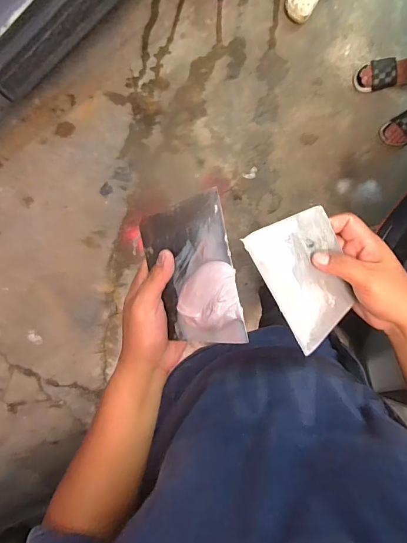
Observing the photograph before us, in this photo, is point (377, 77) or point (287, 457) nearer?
point (287, 457)

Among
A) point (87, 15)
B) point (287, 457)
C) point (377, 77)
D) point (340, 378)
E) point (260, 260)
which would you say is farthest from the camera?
point (377, 77)

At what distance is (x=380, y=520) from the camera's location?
0.242m

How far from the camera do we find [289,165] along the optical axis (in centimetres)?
149.4

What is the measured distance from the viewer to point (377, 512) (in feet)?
0.814

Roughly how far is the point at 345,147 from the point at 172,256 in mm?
1468

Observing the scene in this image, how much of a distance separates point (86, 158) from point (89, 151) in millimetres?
29

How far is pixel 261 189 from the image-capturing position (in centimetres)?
152.4

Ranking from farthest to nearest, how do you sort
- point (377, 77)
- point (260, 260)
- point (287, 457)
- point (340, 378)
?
point (377, 77) → point (340, 378) → point (260, 260) → point (287, 457)

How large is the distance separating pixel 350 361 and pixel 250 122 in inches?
46.90

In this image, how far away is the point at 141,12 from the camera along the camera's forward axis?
1543 mm

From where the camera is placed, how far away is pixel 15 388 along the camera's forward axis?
1.522 meters

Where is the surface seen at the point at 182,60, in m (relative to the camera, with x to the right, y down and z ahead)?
(-0.092, -0.900, 1.543)

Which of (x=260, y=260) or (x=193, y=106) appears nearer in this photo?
(x=260, y=260)

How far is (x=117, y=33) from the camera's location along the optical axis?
1.540 meters

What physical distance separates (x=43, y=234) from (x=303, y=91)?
1.241m

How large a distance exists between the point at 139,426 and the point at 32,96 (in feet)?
5.087

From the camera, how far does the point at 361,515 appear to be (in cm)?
24.8

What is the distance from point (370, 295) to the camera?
36.4cm

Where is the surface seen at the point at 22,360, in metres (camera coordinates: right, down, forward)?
(-0.767, 0.374, 1.528)

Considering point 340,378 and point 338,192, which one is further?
point 338,192

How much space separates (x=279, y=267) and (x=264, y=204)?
1.200 metres

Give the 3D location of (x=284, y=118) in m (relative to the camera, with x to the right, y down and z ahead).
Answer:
(0.343, -0.647, 1.531)
